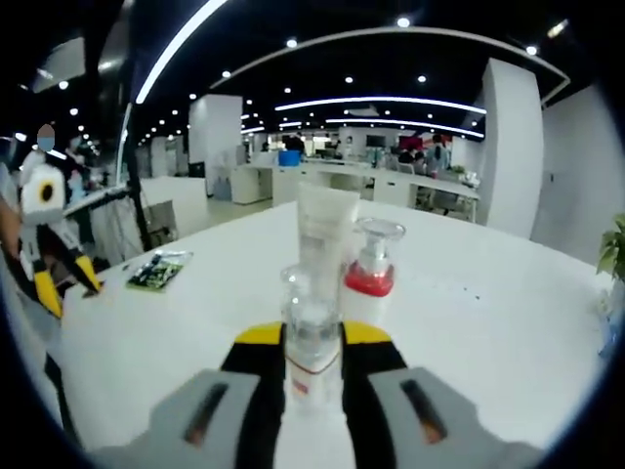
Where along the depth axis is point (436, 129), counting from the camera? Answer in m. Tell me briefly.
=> Looks like 4.72 m.
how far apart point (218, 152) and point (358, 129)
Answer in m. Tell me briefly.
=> About 3.89 m, straight-line.
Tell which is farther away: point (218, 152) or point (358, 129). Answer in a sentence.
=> The more distant is point (358, 129).
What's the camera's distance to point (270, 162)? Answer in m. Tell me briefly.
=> Roughly 3.18 m.
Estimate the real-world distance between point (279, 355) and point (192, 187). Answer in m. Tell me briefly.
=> Somewhere around 2.07 m.
